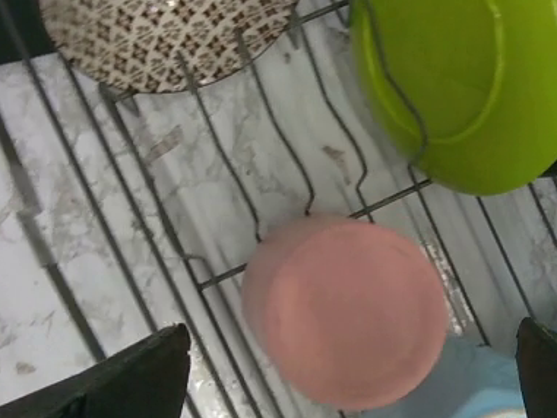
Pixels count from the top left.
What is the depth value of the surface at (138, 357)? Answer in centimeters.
12.0
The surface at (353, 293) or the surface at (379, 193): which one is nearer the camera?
surface at (353, 293)
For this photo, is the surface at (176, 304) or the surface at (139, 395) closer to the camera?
surface at (139, 395)
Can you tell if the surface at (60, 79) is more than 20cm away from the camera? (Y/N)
Y
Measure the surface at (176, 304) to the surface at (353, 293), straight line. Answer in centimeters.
17.7
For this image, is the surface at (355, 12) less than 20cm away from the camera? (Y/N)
N
